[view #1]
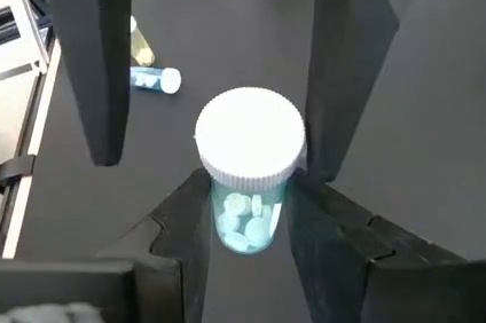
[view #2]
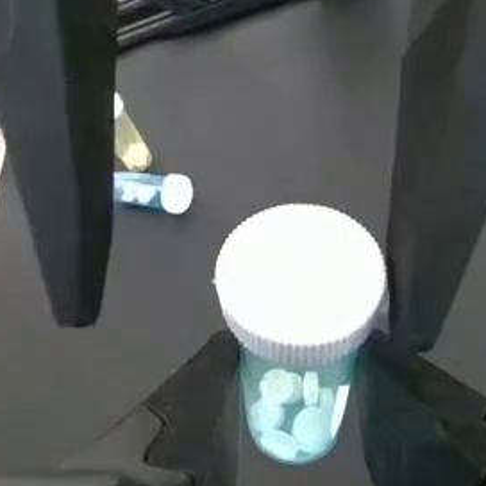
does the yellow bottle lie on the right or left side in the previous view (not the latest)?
left

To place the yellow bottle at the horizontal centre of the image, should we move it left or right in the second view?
right

